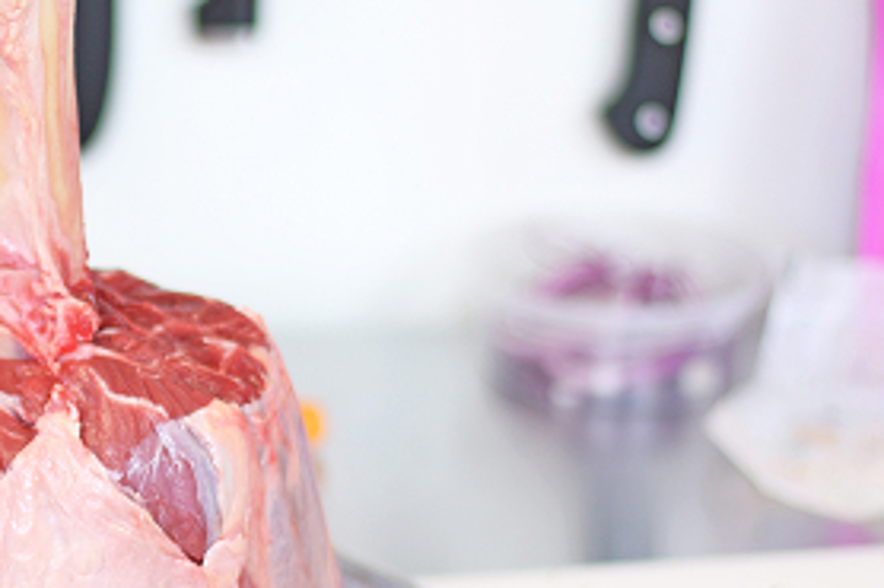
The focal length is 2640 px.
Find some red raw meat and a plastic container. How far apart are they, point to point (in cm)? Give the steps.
Red raw meat: pixel (58, 478), depth ~ 68.6 cm
Plastic container: pixel (621, 319), depth ~ 105.8 cm
Difference across the image ~ 22.6 cm
Depth difference = 105.8 - 68.6 = 37.2 cm
Straight-line distance = sqrt(difference across the image**2 + depth difference**2) = sqrt(22.6**2 + 37.2**2) = 43.5 cm
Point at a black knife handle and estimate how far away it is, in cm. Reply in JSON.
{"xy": [659, 27], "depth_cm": 108.8}
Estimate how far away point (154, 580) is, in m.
0.69
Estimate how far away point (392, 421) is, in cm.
105.9
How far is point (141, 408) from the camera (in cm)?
69.6
